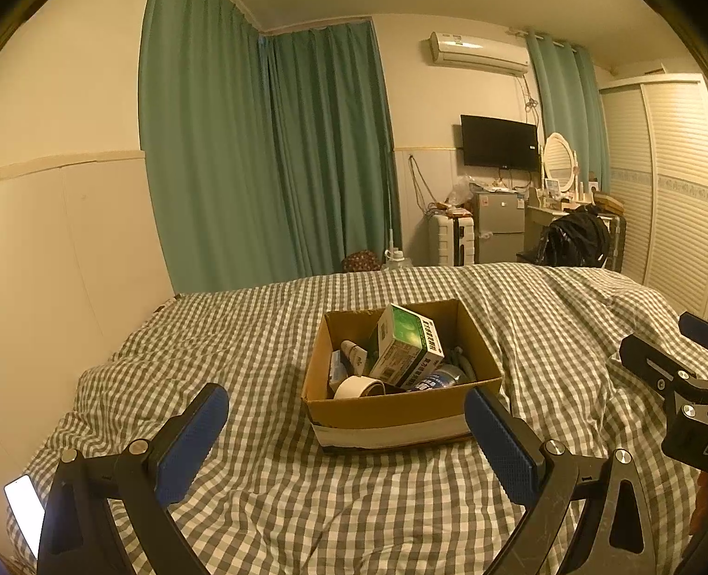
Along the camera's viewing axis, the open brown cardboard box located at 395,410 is 1 ft out.
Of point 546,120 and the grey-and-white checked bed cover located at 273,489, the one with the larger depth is point 546,120.
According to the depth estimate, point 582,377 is 1 ft from the camera.
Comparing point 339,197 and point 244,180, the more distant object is point 339,197.
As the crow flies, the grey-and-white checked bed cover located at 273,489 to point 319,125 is 8 ft.
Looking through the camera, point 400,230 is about 8 ft away.
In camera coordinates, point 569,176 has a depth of 6 ft.
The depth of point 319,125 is 7 ft.
